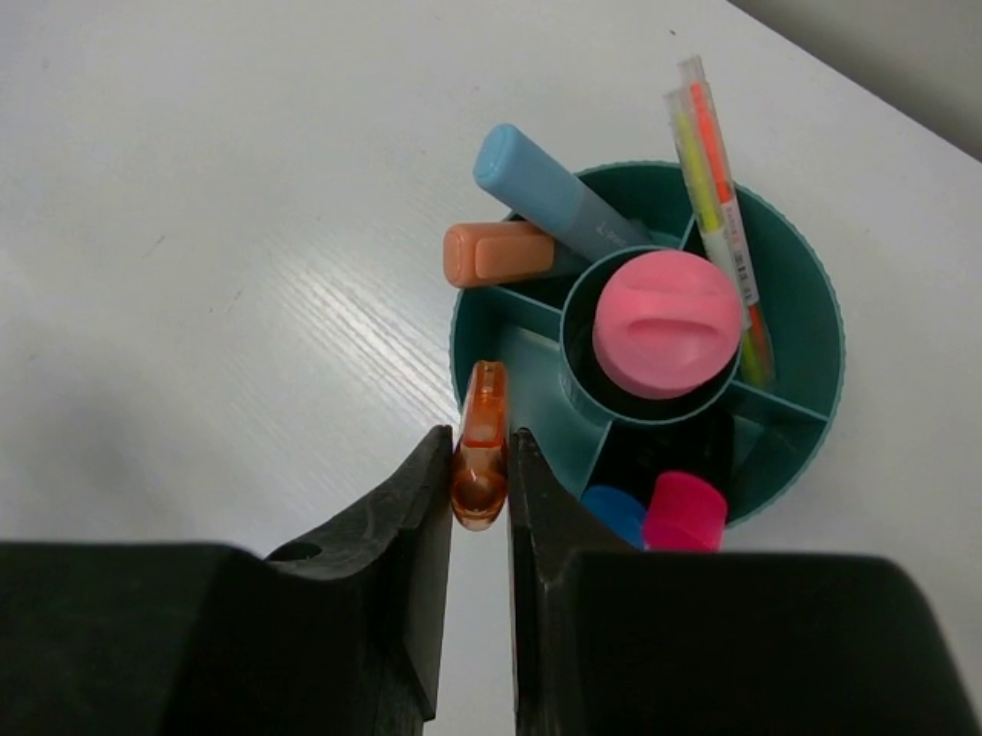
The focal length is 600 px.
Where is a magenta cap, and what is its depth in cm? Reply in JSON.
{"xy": [669, 310], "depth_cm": 16.4}
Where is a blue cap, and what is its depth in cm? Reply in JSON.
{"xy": [619, 509], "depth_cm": 20.7}
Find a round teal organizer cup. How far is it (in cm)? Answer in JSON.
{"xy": [563, 420], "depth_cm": 30.3}
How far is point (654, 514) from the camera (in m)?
0.204
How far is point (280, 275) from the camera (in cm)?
35.0
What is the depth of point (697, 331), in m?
0.166
